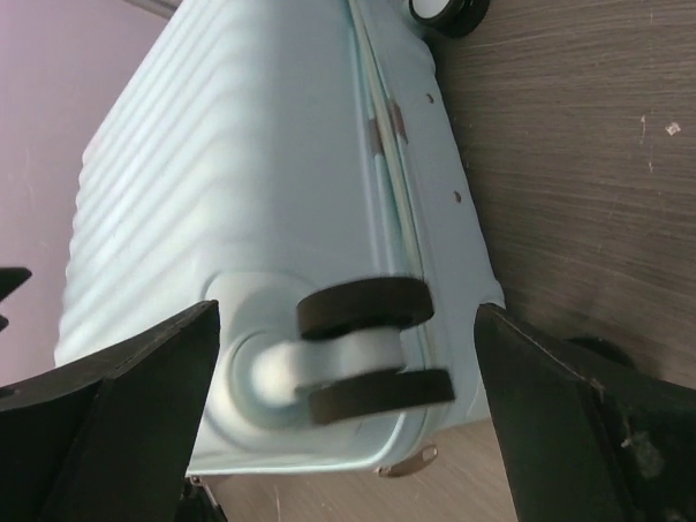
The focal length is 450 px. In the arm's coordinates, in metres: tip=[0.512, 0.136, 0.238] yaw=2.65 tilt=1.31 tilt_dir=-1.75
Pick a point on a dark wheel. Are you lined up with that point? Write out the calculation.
Dark wheel: pixel (398, 302)
Where the gripper would land if lowered straight down: (395, 318)
Gap right in the image ≈ 0.000 m
Gap up in the image ≈ 0.006 m
Image right, in the arm's axes = (cos(yaw), sin(yaw)) = (cos(2.65), sin(2.65)) = (-0.882, 0.472)
Image up, in the arm's axes = (-sin(yaw), cos(yaw)) = (-0.472, -0.882)
Move = gap right × image right + gap up × image up = 0.000 × (-0.882, 0.472) + 0.006 × (-0.472, -0.882) = (-0.003, -0.005) m
New position = tip + move = (0.512, 0.136) + (-0.003, -0.005) = (0.509, 0.131) m
Length of the move = √((-0.003)² + (-0.005)²) = 0.006 m
Lined up (within 0.02 m)? 0.006 < 0.02, so yes
